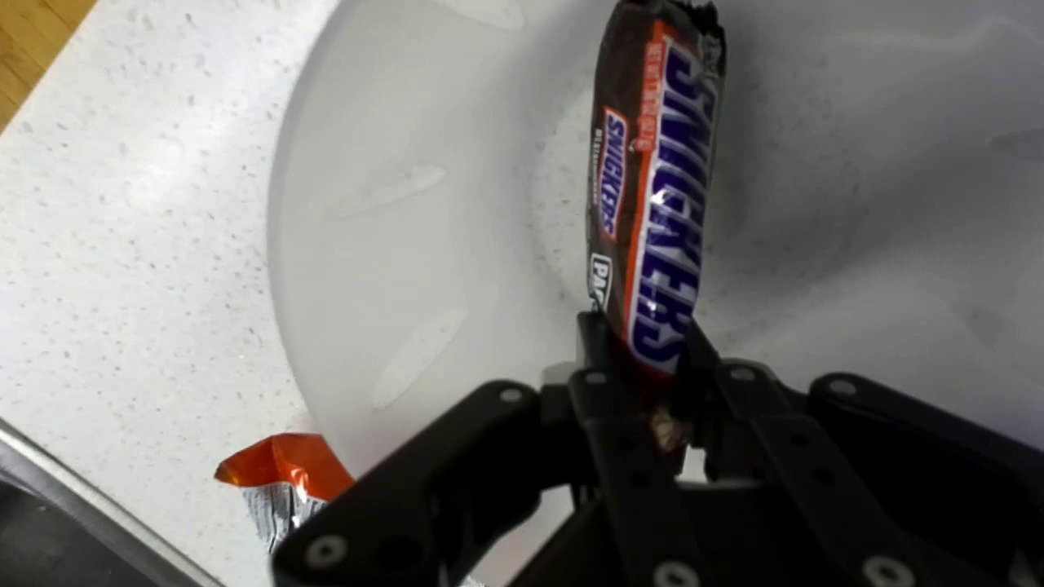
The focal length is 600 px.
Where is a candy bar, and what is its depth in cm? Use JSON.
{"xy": [661, 187], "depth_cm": 13.5}
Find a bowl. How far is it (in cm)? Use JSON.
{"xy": [351, 237], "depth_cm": 15.0}
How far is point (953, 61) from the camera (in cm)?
16.9
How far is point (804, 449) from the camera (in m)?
0.093
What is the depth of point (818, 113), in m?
0.180
